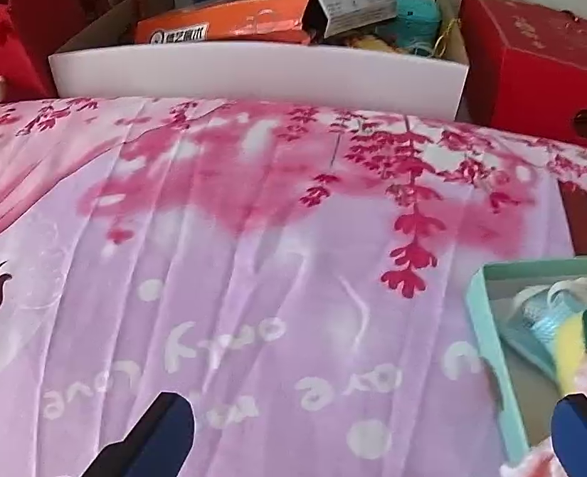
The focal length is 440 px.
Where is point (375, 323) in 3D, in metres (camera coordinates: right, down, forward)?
(0.039, 0.041, 0.208)

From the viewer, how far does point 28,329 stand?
0.673 ft

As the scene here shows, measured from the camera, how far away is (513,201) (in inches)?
10.34

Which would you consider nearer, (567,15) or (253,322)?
(253,322)

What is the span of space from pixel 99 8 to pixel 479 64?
0.450m

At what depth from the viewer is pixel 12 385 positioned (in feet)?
0.600

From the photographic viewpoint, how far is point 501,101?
14.59 inches

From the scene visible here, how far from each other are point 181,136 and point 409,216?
0.175m

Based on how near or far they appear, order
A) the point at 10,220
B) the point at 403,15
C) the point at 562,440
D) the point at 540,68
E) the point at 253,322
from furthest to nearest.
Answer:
1. the point at 403,15
2. the point at 540,68
3. the point at 10,220
4. the point at 253,322
5. the point at 562,440

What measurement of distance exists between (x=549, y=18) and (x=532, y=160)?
0.311m

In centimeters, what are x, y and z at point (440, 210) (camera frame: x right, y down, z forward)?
(9.0, -1.8, 25.7)

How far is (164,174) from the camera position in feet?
0.931

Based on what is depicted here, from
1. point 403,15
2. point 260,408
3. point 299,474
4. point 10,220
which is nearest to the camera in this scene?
point 299,474

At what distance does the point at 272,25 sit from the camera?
1.093 ft

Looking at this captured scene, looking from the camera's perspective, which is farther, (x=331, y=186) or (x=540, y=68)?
(x=540, y=68)

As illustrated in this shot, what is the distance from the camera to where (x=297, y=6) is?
319 mm

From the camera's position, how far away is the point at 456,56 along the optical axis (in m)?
0.367

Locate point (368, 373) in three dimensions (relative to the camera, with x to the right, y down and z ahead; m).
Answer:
(0.033, 0.061, 0.190)

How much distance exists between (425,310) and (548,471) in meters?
0.111

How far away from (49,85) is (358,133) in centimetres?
32.9

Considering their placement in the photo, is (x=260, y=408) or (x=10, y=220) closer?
(x=260, y=408)

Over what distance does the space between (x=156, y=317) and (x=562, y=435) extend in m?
0.186

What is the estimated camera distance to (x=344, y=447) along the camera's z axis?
166mm
